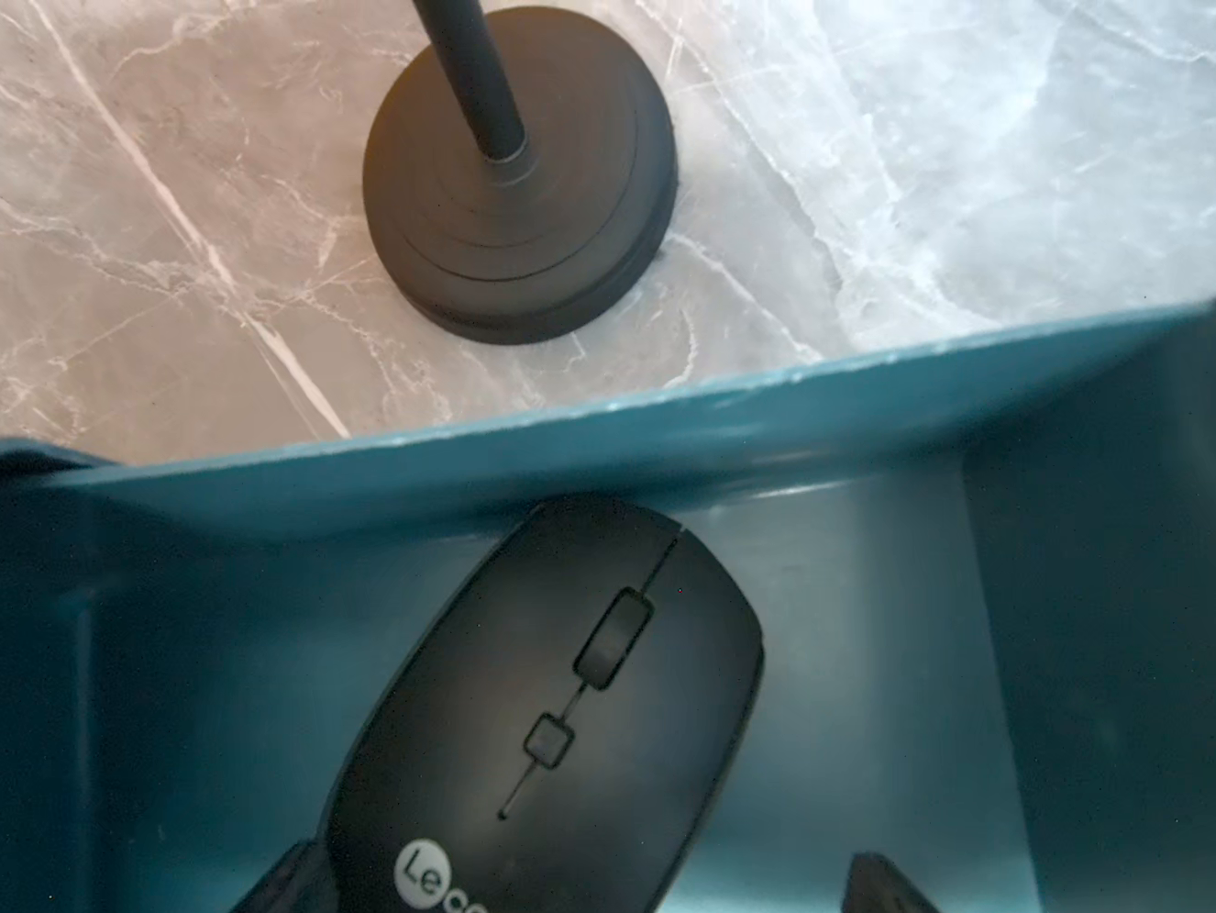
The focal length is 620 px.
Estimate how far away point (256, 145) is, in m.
0.250
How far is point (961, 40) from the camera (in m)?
0.214
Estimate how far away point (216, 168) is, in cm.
25.1
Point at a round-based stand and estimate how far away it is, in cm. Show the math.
Position in the image: (515, 242)
Endpoints: (379, 255), (663, 100)
Size in pixels = √((663 − 379)² + (255 − 100)²) = 324 px
True size ≈ 11.1 cm
Depth = focal length × true size ÷ size in pixels = 620 × 11.1 ÷ 324 = 21.2 cm
